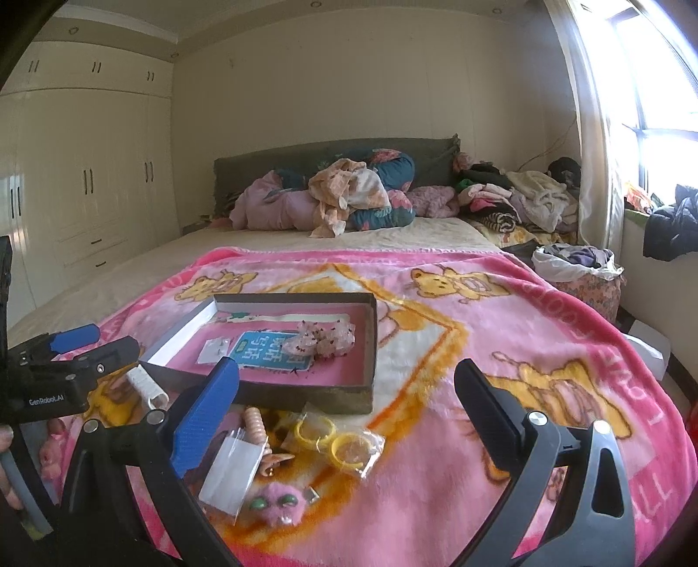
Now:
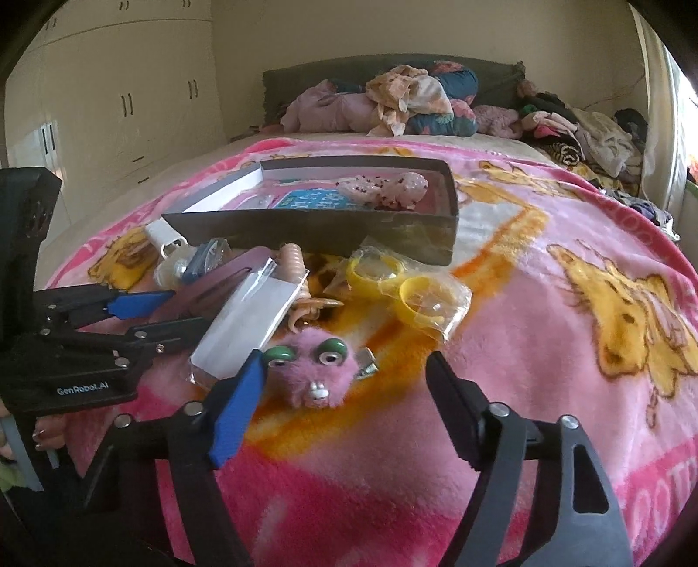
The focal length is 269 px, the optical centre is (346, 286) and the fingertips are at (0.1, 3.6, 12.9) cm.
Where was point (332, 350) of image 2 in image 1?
[289, 501]
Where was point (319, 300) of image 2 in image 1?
[278, 455]
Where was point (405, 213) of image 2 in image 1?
[333, 385]
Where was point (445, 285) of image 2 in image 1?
[363, 440]
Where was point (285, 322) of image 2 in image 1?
[258, 472]
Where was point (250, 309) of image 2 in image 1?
[233, 467]
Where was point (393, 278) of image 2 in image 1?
[326, 438]
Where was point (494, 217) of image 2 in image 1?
[415, 350]
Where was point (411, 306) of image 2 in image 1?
[339, 459]
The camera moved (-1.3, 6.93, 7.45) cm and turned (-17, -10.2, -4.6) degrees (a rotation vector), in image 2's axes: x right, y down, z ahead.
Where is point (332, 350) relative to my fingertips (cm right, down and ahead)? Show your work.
Same point in image 1: (289, 501)
Lens distortion: too large to triangulate
Estimated depth ~ 10.6 cm
Right of the camera = (x - centre x) * depth / focal length = (332 - 346) * 10.6 / 269 = -0.6 cm
Down from the camera = (y - centre y) * depth / focal length = (350 - 286) * 10.6 / 269 = 2.5 cm
Offset = (right, down, depth) - fingertips = (-0.6, 2.5, 10.6) - (0.1, 3.6, 12.9) = (-0.7, -1.1, -2.3) cm
If I closed now, would that point be between the fingertips? maybe
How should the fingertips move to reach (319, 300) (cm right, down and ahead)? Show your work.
Same point in image 1: (278, 455)
Lens distortion: too large to triangulate
Estimated depth ~ 15.2 cm
Right of the camera = (x - centre x) * depth / focal length = (319 - 346) * 15.2 / 269 = -1.5 cm
Down from the camera = (y - centre y) * depth / focal length = (300 - 286) * 15.2 / 269 = 0.8 cm
Offset = (right, down, depth) - fingertips = (-1.5, 0.8, 15.2) - (0.1, 3.6, 12.9) = (-1.6, -2.8, 2.3) cm
If I closed now, would that point be between the fingertips? no
